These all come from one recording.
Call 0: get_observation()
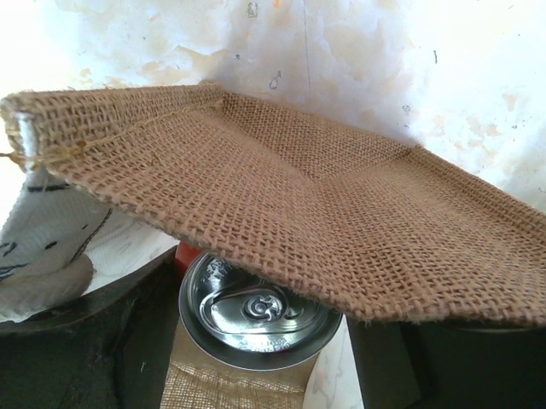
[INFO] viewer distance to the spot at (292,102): 19.6 centimetres
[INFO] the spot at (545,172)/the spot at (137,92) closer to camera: the spot at (137,92)
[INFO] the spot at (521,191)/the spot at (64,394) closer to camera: the spot at (64,394)
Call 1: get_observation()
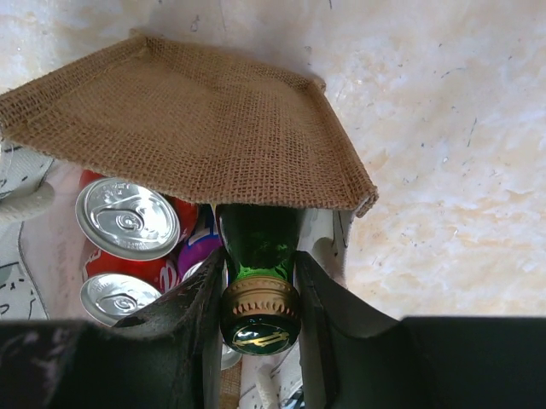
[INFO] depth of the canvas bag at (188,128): 14.8 centimetres
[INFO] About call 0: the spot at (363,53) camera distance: 18.6 centimetres
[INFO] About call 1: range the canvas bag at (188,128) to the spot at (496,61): 23.0 centimetres
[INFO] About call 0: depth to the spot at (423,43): 18.4 centimetres
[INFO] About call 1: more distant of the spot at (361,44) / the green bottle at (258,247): the spot at (361,44)
